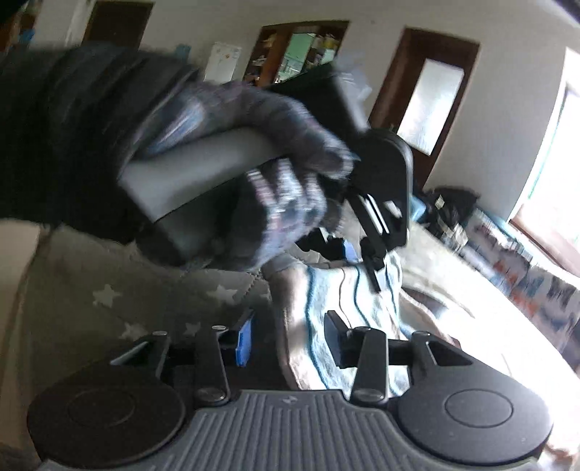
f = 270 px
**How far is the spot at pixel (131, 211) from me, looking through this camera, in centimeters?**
The camera is 6.9 centimeters from the spot at pixel (131, 211).

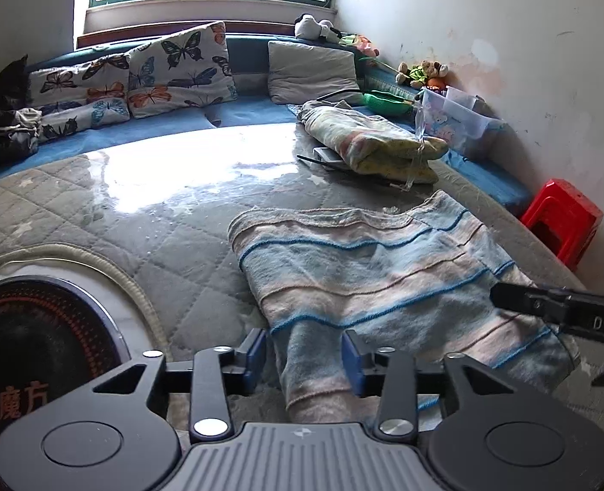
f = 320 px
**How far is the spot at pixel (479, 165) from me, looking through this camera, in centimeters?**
The camera is 138.9 centimeters from the spot at pixel (479, 165).

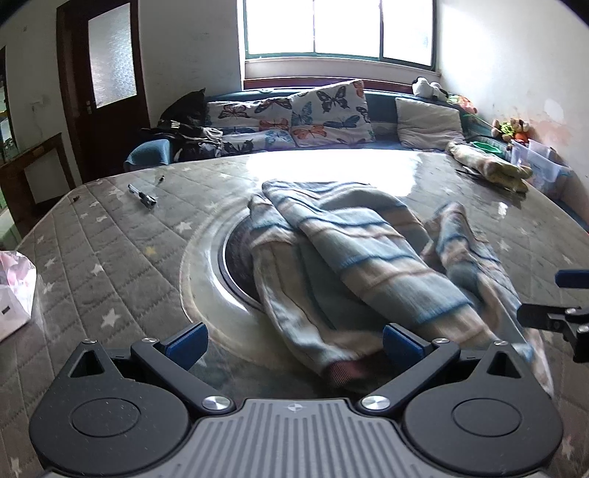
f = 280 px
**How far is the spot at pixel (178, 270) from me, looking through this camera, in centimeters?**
The camera is 27.5 centimeters from the spot at pixel (178, 270).

